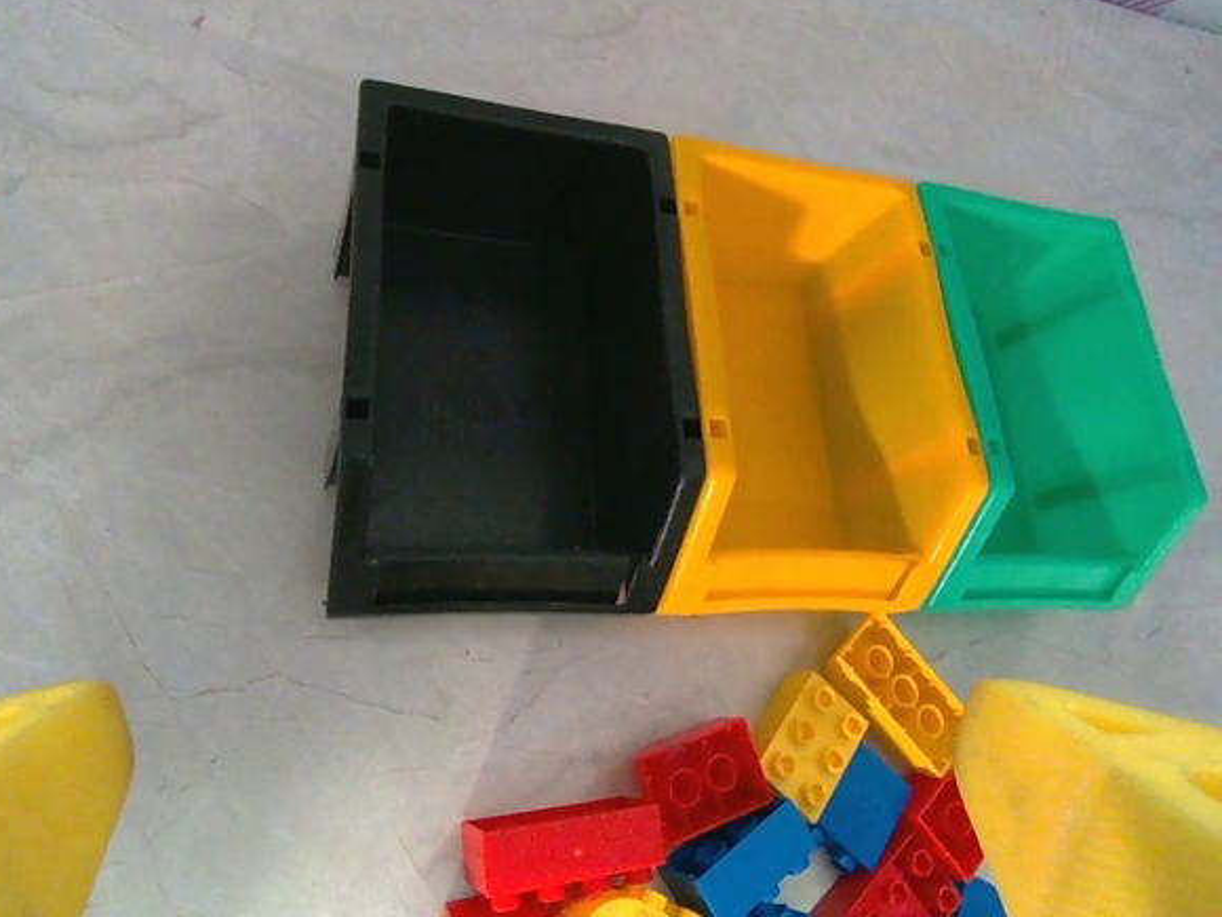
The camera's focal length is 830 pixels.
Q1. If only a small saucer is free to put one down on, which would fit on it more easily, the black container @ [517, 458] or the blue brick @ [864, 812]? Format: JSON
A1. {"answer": "the blue brick"}

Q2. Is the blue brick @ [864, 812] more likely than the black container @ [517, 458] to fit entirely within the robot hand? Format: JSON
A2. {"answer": "yes"}

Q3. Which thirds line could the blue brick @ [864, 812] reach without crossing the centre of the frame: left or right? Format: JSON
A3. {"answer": "right"}

